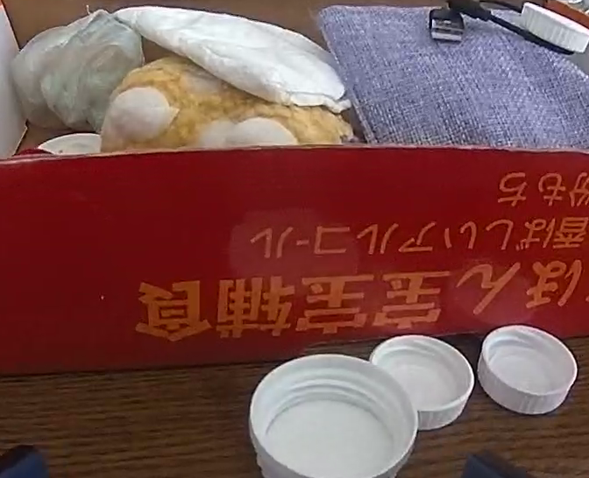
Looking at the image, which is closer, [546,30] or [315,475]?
[315,475]

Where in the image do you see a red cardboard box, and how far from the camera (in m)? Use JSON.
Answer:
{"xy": [171, 253], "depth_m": 0.157}

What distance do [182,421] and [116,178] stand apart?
0.068 meters

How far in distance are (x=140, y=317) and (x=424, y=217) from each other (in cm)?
7.8

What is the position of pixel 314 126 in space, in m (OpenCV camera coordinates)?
(0.006, -0.036, 0.205)

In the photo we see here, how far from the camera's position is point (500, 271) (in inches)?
7.04

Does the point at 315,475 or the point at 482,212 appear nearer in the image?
the point at 315,475

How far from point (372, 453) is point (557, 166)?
0.087m

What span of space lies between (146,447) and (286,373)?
4.1 centimetres

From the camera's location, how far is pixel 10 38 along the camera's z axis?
319 mm

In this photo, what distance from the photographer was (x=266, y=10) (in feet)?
1.131

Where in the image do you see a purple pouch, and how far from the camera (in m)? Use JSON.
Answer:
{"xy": [468, 90], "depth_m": 0.218}

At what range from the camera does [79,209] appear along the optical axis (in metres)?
0.145

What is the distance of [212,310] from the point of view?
0.559ft

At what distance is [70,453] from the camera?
0.509 ft

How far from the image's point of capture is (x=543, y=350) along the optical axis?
0.612 feet

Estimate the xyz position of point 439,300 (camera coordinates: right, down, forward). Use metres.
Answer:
(0.041, 0.017, 0.182)

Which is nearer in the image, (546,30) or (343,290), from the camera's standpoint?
(343,290)

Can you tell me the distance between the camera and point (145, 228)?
0.152 m
